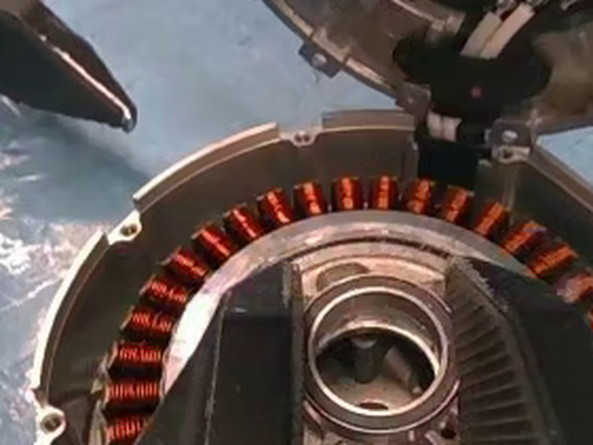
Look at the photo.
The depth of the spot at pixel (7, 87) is 18 cm.
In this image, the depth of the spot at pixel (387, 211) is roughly 14 cm.
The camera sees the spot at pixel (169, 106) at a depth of 20 cm.
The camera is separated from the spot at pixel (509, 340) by 8 cm.
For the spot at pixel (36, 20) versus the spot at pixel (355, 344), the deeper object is the spot at pixel (36, 20).
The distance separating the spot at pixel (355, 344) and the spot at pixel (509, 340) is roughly 5 cm.
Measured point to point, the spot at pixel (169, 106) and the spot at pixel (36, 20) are 4 cm apart.
